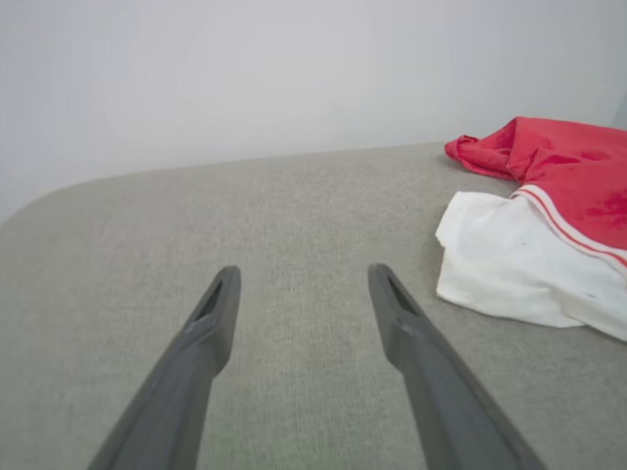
**Question:** Give me the depth of the spot at <17, 166>.
**Answer:** 0.521 meters.

**Question:** depth check: the spot at <599, 27> beyond the spot at <366, 416>? (Y/N)
**Answer:** Y.

**Question:** From where this photo was taken, how far away is the spot at <248, 181>?
**Answer:** 0.352 meters.

**Question:** Does the spot at <535, 228> appear deeper in the image than the spot at <375, 74>? (Y/N)
**Answer:** N.

**Question:** What's the 3D distance the spot at <375, 74> to the spot at <248, 181>?
**Answer:** 0.285 meters.

**Question:** Can you estimate how far the spot at <61, 80> is from the spot at <599, 27>?
**Answer:** 0.849 meters.

**Question:** Let me know the depth of the spot at <61, 80>.
**Answer:** 0.430 meters.

